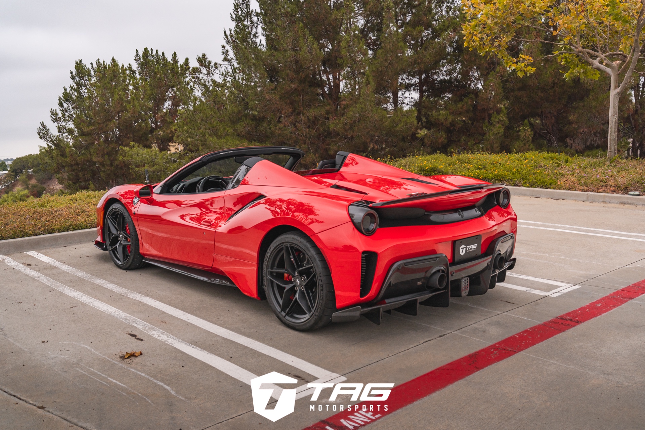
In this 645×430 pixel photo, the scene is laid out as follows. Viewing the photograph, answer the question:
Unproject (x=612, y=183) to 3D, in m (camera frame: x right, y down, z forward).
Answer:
(6.05, -0.66, 10.43)

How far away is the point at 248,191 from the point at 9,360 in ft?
6.55

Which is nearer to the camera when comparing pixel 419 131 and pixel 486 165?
pixel 486 165

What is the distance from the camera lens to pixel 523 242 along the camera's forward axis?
21.2 feet

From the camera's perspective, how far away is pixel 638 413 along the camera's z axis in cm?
244

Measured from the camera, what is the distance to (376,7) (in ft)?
66.3

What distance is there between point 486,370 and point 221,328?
6.34 feet

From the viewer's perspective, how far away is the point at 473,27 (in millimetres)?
14914

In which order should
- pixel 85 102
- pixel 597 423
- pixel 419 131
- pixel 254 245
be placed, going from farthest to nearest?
pixel 85 102
pixel 419 131
pixel 254 245
pixel 597 423

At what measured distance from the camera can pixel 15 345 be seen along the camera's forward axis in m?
3.53

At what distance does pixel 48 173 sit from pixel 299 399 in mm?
46432

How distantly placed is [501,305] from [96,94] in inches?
1284

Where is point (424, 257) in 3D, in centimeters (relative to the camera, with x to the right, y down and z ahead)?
(66, 28, 326)

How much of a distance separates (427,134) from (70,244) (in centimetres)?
1694

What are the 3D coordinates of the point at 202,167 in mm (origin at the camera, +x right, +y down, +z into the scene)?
(-1161, -463, 4832)

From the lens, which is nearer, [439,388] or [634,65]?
[439,388]

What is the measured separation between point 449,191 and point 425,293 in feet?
2.44

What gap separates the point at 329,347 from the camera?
11.0 feet

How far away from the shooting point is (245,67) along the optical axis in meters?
18.2

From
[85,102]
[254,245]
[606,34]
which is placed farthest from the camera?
[85,102]

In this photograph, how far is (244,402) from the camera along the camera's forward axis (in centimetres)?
266

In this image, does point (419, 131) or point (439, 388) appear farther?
point (419, 131)

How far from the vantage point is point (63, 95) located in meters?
33.9
